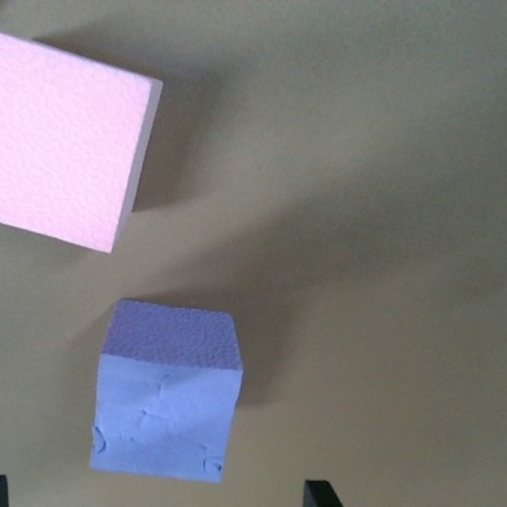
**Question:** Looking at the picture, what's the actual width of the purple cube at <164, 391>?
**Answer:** 6.0 cm

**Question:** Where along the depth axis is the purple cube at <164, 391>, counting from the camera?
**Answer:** 21.2 cm

